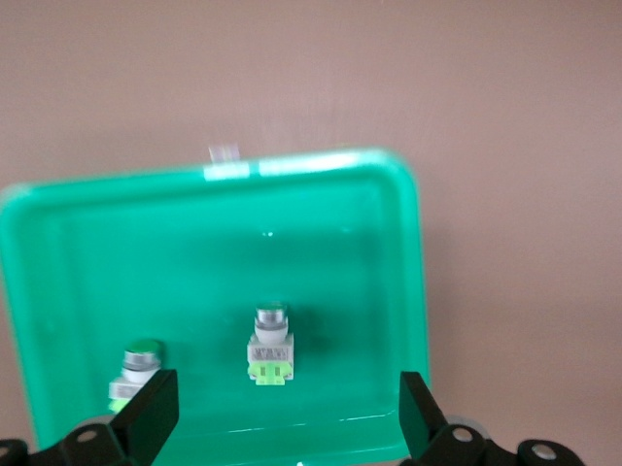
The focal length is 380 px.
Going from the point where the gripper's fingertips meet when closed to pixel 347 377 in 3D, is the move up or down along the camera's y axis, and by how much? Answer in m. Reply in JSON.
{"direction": "down", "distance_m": 0.064}

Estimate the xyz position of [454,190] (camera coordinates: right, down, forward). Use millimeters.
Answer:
(119, -40, 319)

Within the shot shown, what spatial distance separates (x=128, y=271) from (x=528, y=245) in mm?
347

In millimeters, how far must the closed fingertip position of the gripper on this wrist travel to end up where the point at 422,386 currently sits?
58

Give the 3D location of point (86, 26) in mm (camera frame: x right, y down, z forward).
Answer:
(-181, -167, 296)

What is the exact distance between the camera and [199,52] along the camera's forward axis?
300 millimetres

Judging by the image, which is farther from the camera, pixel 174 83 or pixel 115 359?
pixel 115 359

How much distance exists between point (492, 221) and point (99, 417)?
0.381 meters

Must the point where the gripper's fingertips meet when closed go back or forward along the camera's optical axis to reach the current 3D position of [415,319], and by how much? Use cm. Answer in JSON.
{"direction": "forward", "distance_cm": 14.0}

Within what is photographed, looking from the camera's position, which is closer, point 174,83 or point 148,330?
point 174,83

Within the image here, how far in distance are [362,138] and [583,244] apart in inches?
8.54

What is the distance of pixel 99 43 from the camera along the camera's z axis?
11.71 inches

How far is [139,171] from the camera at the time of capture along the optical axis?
311 mm

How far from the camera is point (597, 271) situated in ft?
1.089

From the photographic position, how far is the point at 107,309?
0.327 metres

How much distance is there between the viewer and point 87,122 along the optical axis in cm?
30.5

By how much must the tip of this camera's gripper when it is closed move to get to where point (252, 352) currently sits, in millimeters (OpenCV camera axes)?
(-40, 31, 140)

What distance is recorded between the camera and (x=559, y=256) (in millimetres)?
329

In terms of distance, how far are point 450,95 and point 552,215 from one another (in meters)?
0.137

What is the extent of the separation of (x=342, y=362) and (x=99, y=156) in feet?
0.893

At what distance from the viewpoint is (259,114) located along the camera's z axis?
30.7 centimetres

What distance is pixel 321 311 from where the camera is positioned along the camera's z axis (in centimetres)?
33.1

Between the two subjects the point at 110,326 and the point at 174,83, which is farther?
the point at 110,326

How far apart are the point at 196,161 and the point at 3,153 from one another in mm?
158

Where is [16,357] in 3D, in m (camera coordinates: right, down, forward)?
(-0.264, 0.107, 0.331)
